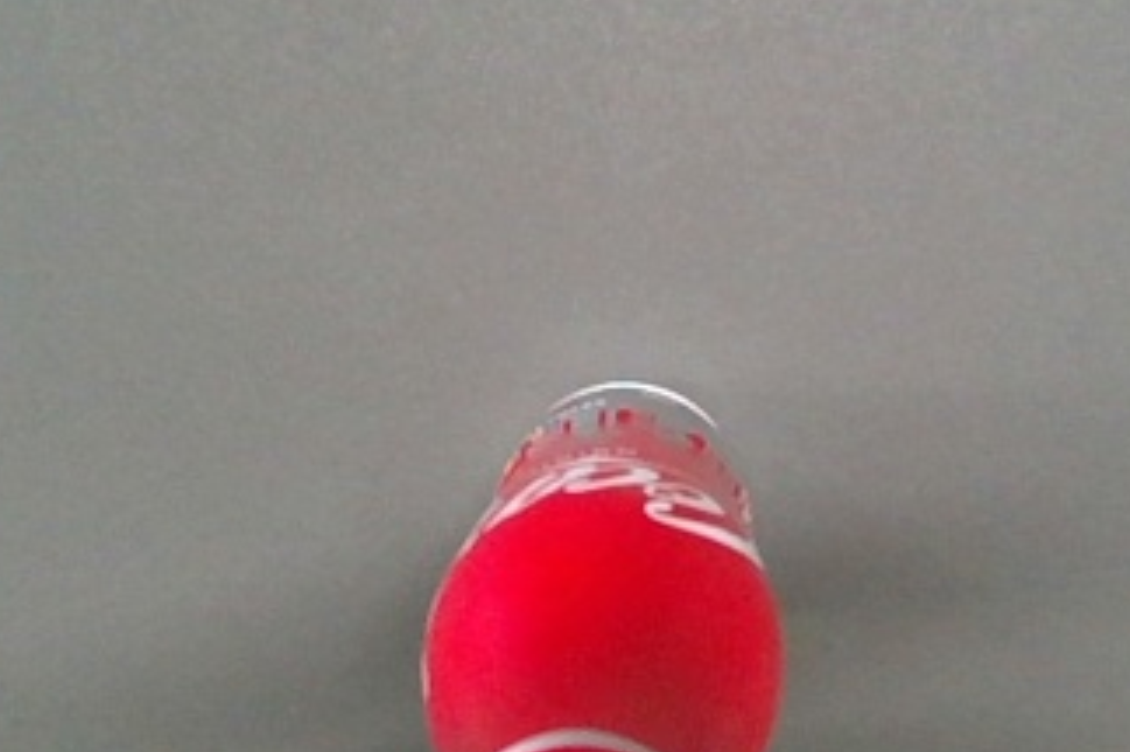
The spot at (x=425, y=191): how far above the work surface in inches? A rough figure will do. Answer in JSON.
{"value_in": 0}

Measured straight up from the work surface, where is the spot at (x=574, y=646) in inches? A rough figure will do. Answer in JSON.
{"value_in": 5}

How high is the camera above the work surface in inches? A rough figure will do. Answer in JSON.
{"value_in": 11}

